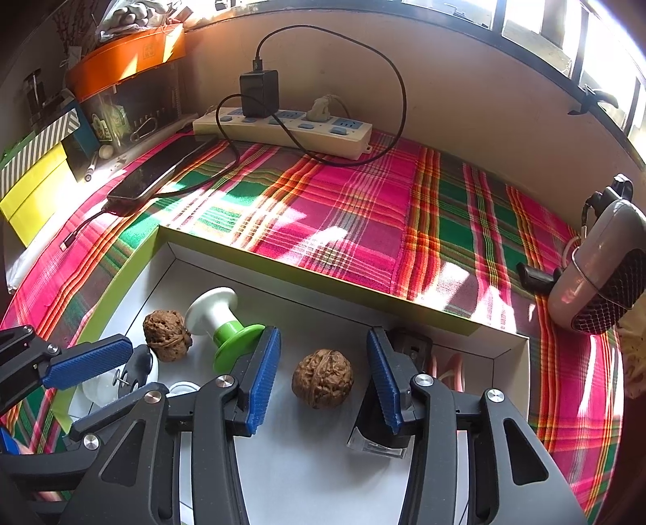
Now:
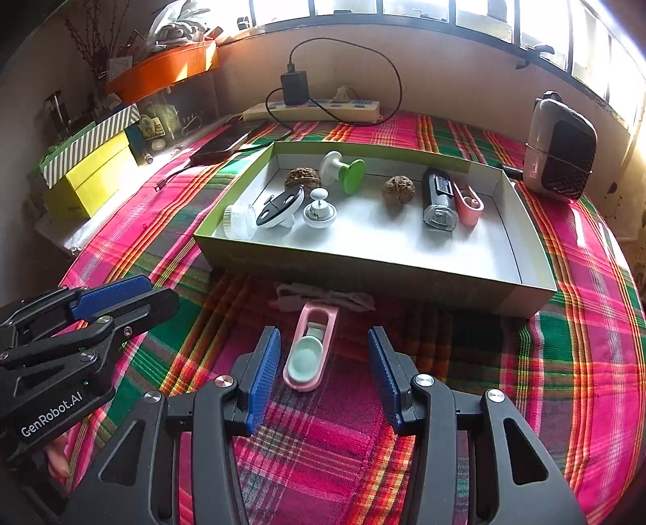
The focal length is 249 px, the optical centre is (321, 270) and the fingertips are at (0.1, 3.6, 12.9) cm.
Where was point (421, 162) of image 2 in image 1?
[385, 310]
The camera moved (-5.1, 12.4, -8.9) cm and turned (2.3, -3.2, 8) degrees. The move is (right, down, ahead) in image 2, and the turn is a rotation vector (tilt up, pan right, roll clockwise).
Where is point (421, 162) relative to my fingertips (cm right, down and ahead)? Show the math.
Match in image 1: (385, 310)
Lens distortion: too large to triangulate
Depth by eye ≈ 20.9 cm
Right of the camera ≈ 9.6 cm
Down from the camera ≈ -10.4 cm
From the fingertips = (right, down, depth) - fingertips = (9.6, -10.4, 20.9) - (0.1, 3.6, 12.9) = (9.5, -14.0, 8.0) cm
Between the fingers? no
